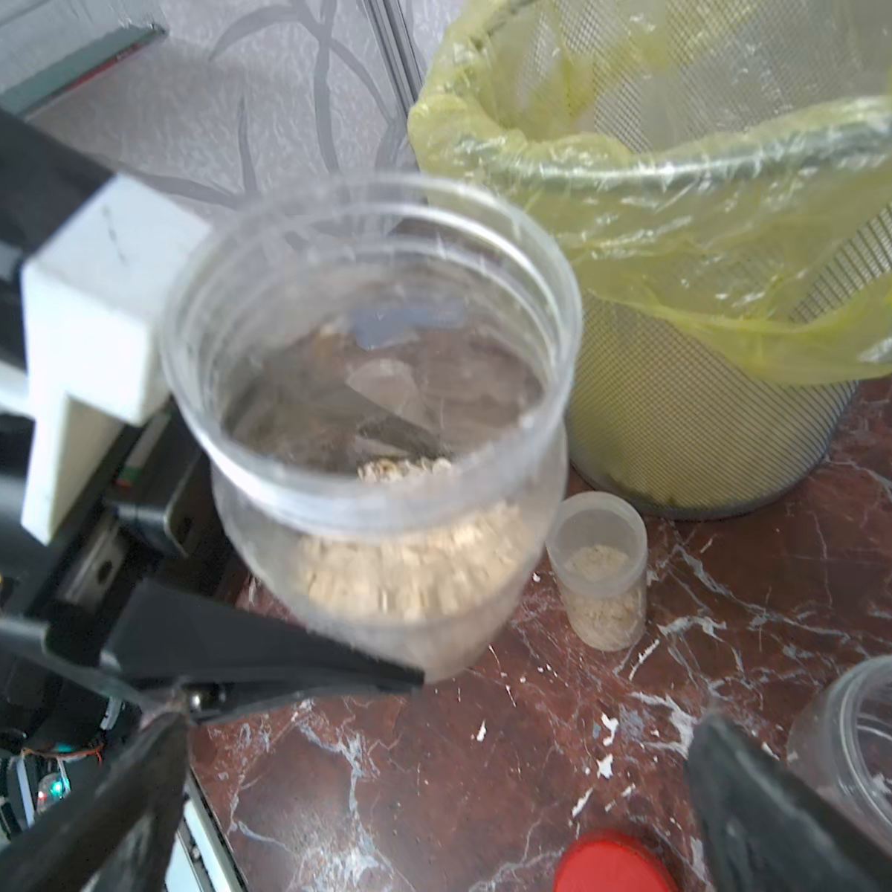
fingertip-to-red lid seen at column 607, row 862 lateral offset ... 0.09 metres right.
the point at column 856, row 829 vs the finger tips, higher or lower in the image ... Lower.
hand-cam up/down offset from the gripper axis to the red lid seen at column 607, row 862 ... 0.23 metres down.
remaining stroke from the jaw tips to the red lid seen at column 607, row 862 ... 0.09 metres.
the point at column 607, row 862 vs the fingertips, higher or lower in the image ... Lower.
